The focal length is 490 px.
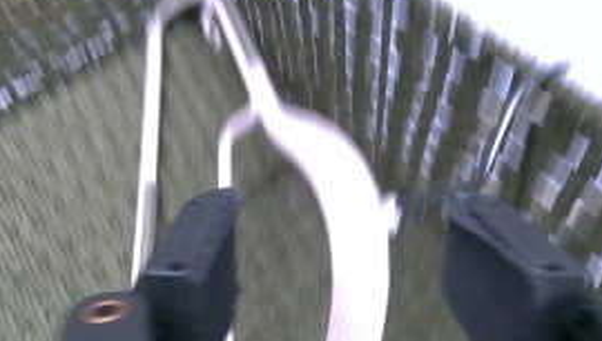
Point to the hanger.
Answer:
(353, 266)

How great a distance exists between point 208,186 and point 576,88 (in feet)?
0.581

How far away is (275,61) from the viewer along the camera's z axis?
267 mm

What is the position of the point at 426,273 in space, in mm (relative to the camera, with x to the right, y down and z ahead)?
(56, 46, 217)

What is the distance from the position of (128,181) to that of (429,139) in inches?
6.27

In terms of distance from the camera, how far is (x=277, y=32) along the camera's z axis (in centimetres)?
24.4

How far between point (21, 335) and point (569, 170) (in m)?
0.229

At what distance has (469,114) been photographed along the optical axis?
15.7 centimetres

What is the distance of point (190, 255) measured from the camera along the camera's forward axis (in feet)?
0.250

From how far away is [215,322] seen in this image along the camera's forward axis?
3.12 inches

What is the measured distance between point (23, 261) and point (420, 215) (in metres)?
0.195

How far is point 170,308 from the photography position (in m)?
0.070

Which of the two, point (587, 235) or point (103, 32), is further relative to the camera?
point (103, 32)

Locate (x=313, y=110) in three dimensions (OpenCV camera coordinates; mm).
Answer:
(6, -32, 259)

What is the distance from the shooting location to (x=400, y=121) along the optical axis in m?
0.194

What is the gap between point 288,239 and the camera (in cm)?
23.2

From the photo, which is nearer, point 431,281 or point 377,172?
point 431,281

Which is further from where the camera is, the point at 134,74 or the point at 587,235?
the point at 134,74
